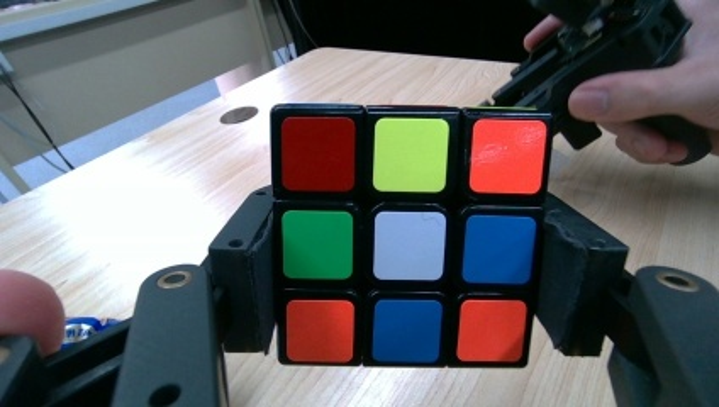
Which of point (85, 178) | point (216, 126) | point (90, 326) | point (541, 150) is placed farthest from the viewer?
point (216, 126)

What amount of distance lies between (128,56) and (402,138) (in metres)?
1.656

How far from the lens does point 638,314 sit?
0.060 metres

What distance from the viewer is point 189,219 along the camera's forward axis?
11.97 inches

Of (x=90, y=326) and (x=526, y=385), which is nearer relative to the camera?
(x=526, y=385)

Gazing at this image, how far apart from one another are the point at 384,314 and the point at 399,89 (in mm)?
406

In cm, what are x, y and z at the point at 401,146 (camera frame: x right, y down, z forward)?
(0.9, -1.2, 7.9)

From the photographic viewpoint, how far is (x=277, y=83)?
53.0cm

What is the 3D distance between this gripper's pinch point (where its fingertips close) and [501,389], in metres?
0.116

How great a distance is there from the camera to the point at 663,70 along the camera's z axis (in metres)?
0.182

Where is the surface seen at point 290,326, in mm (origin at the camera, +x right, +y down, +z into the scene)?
(-16, 28, 84)

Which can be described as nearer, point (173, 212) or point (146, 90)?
point (173, 212)

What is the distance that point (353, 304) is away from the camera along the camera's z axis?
0.083 m

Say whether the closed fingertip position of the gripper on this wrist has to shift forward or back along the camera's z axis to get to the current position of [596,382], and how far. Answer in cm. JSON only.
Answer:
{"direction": "forward", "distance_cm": 5.4}

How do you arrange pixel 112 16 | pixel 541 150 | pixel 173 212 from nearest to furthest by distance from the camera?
pixel 541 150
pixel 173 212
pixel 112 16

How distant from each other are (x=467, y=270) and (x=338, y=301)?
0.030 m

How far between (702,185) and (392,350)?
0.289m

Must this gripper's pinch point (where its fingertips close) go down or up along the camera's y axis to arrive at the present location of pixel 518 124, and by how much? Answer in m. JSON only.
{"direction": "up", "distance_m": 0.019}

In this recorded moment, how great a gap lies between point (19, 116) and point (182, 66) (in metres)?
0.584

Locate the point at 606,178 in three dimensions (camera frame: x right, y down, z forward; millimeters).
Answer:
(184, -18, 272)

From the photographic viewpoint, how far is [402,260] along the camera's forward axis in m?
0.082

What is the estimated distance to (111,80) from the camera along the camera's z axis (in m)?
1.355

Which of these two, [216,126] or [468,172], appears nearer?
[468,172]

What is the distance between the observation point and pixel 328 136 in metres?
0.079

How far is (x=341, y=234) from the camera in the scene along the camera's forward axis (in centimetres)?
8.2

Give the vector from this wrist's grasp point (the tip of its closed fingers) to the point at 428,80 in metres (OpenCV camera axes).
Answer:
(0.076, -0.156, 0.348)

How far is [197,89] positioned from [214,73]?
104 mm
